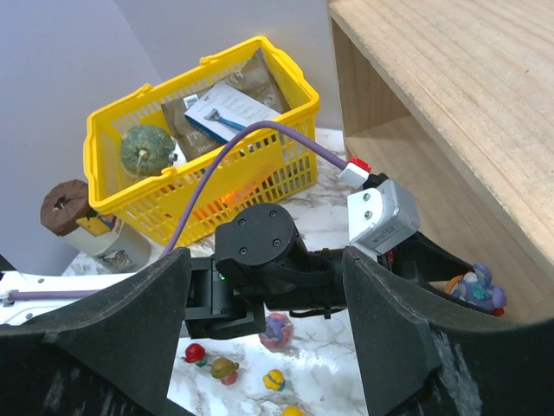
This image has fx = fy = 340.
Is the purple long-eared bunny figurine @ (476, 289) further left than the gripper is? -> no
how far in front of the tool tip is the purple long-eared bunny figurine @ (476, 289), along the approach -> 6.0 cm forward.
